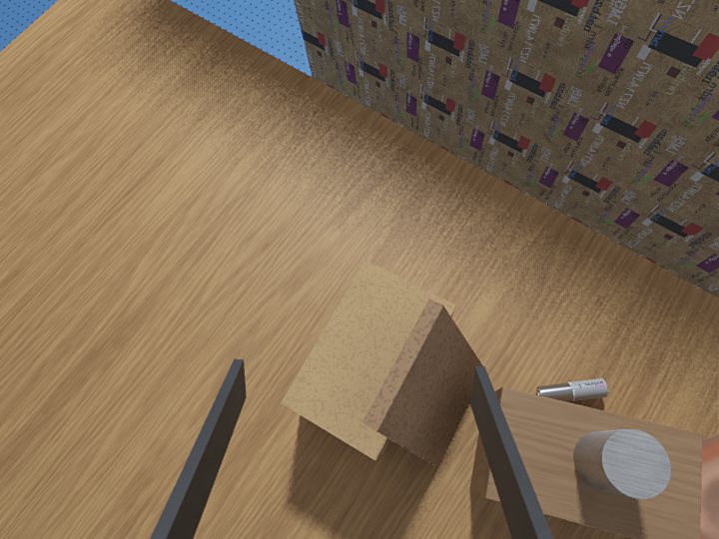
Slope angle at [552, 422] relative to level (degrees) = 0
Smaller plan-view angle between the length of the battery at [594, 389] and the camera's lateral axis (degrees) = 6
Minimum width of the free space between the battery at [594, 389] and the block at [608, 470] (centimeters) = 0.4
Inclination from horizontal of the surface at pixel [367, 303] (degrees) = 0
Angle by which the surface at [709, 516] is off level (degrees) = 0
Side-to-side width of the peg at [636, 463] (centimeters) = 3.4
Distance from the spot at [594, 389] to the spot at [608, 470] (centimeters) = 12.6
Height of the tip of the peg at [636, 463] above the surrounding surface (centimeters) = 4.7
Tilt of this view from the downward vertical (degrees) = 20
